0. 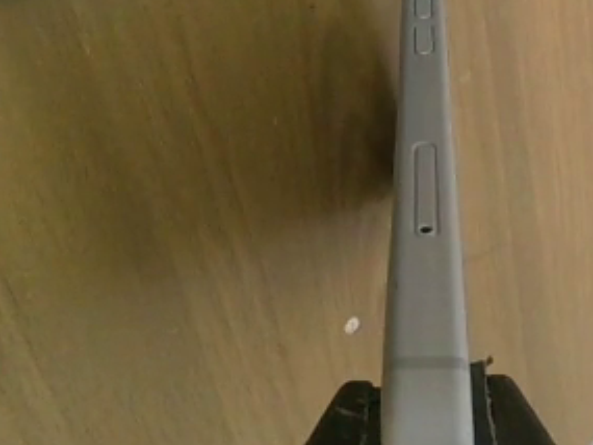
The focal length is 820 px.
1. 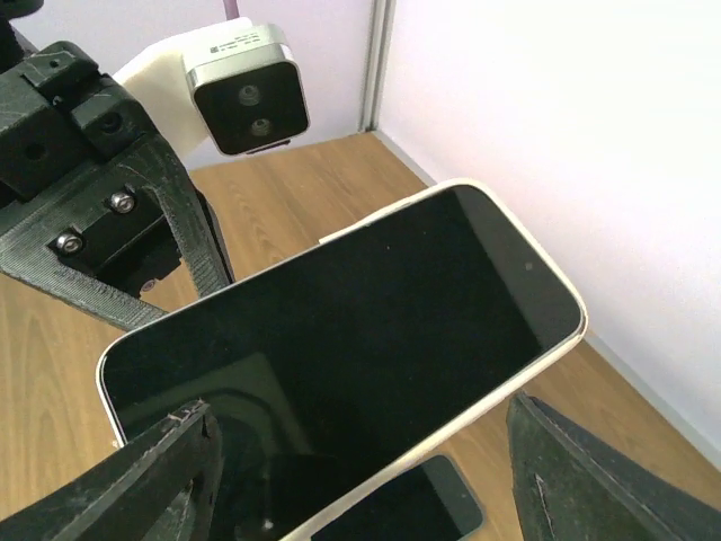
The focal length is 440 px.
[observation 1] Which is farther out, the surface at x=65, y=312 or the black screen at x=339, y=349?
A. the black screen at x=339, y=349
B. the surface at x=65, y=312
B.
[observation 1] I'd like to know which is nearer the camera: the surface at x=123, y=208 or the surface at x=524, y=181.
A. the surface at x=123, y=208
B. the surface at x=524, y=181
A.
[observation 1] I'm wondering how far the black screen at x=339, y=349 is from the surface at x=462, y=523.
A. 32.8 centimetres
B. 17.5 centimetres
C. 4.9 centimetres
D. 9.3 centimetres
A.
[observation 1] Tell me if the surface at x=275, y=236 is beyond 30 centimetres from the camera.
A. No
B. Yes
B.
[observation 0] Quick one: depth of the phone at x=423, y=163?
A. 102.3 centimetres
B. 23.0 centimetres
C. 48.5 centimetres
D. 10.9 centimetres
D.
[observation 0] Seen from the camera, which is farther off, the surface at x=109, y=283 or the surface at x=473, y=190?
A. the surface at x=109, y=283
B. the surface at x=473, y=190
B.
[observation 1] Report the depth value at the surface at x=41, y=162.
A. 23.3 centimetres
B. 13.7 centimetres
B.
